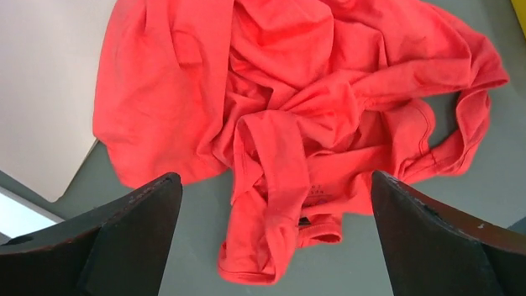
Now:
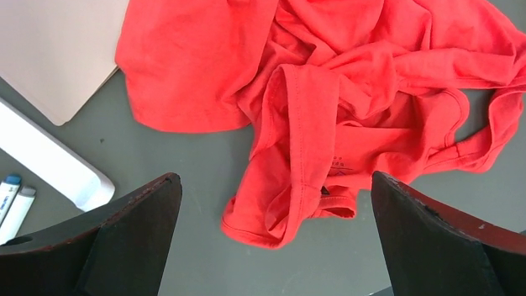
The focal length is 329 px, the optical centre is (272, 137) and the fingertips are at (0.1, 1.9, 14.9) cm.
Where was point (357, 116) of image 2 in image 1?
[325, 146]
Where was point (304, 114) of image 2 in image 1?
[273, 156]
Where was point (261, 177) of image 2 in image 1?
[246, 219]
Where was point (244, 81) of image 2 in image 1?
[213, 133]
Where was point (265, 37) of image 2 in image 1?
[223, 91]
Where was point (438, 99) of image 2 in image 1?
[403, 112]
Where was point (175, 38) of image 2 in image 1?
[140, 107]
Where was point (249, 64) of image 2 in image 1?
[214, 117]
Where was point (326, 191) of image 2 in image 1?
[308, 222]
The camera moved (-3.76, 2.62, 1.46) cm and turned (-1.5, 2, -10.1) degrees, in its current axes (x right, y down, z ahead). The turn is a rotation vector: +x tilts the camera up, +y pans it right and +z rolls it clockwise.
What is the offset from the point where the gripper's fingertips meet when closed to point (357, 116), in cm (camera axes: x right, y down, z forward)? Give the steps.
Same point in image 1: (325, 146)
Lens distortion: small
With the camera's turn undone = (325, 146) rotated by (1.5, -2, 10.1) degrees = (312, 146)
Disparity in x = 312 - 357 = -45 px
Pixels from centre = 312 - 272 = 40 px
Depth = (focal length * move right - pixels from centre * move ahead) / disparity = (329 * (-3.76) - 40 * 1.46) / (-45) = (-1237.04 - 58.4) / (-45) = -1295.44 / (-45) = 28.8 cm
Right of the camera = (x - centre x) * depth / focal length = (357 - 272) * 28.8 / 329 = 7.4 cm
Down from the camera = (y - centre y) * depth / focal length = (116 - 137) * 28.8 / 329 = -1.8 cm
From the fingertips = (right, down, depth) - fingertips = (7.4, -1.8, 28.8) - (0.1, 1.9, 14.9) = (7.3, -3.7, 13.9) cm
Between the fingers? no
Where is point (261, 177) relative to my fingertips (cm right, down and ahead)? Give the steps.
Same point in image 1: (246, 219)
Lens distortion: small
With the camera's turn undone = (246, 219) rotated by (1.5, -2, 10.1) degrees = (221, 203)
Disparity in x = 221 - 261 = -40 px
Pixels from centre = 221 - 272 = -51 px
Depth = (focal length * move right - pixels from centre * move ahead) / disparity = (329 * (-3.76) - (-51) * 1.46) / (-40) = (-1237.04 - (-74.46)) / (-40) = -1162.58 / (-40) = 29.1 cm
Right of the camera = (x - centre x) * depth / focal length = (261 - 272) * 29.1 / 329 = -1.0 cm
Down from the camera = (y - centre y) * depth / focal length = (177 - 137) * 29.1 / 329 = 3.5 cm
From the fingertips = (right, down, depth) - fingertips = (-1.0, 3.5, 29.1) - (0.1, 1.9, 14.9) = (-1.1, 1.6, 14.2) cm
Between the fingers? no
